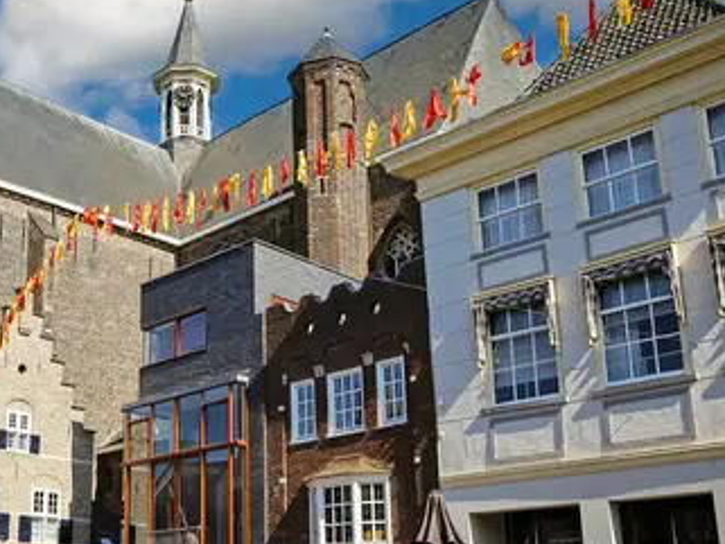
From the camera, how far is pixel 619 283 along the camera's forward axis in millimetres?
15979

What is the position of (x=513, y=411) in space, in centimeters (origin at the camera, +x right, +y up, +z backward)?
(230, -215, -1666)

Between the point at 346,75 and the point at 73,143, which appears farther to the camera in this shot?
the point at 73,143

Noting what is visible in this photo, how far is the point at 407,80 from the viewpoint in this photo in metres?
38.7

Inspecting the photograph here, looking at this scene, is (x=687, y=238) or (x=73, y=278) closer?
(x=687, y=238)

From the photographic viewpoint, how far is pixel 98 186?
45.4 metres

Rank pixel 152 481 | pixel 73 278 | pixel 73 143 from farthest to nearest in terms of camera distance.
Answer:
pixel 73 143, pixel 73 278, pixel 152 481

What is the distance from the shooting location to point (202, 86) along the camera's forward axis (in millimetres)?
57455

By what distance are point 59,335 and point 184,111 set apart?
2246cm

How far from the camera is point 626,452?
15.2 meters

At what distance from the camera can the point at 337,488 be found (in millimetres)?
20348

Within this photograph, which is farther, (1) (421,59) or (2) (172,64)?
(2) (172,64)

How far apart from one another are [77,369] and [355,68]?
563 inches

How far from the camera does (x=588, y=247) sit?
16.4 meters

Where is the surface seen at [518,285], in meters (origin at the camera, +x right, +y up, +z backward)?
(2.41, -0.21, -16.97)

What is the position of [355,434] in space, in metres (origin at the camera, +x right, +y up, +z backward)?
(-0.14, -3.09, -20.37)

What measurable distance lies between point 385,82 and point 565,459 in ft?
85.8

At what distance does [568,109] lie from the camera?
55.4ft

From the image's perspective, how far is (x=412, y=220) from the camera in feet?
109

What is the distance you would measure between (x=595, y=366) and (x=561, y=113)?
4003 millimetres

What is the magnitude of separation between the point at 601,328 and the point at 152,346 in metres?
12.9

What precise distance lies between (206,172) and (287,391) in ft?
93.7

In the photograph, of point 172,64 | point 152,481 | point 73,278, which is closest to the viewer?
point 152,481
